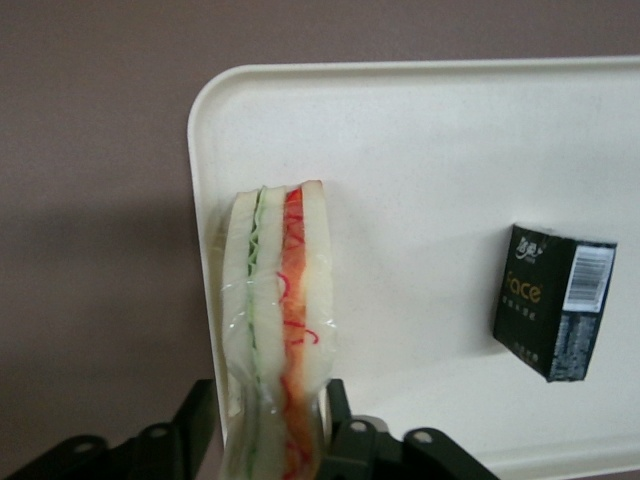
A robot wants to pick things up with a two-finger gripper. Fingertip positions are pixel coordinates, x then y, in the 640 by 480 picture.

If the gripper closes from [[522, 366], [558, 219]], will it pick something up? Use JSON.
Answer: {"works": true}

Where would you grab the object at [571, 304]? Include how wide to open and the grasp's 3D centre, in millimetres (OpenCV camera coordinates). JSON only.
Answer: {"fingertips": [[508, 364], [576, 222]], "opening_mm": 88, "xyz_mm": [123, 28, 216]}

